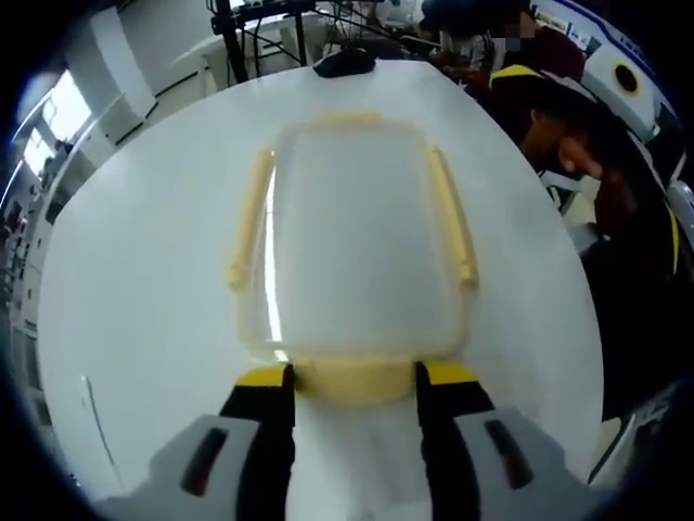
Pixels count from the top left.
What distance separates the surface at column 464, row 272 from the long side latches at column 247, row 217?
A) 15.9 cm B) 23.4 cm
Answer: A) 15.9 cm
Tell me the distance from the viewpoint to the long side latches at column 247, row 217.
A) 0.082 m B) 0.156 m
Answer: B) 0.156 m
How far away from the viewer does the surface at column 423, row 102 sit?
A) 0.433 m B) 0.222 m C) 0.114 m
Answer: B) 0.222 m
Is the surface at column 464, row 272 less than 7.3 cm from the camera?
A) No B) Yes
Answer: A) No
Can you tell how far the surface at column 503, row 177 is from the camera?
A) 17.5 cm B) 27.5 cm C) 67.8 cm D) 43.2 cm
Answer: A) 17.5 cm
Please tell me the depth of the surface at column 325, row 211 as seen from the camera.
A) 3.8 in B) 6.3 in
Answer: B) 6.3 in
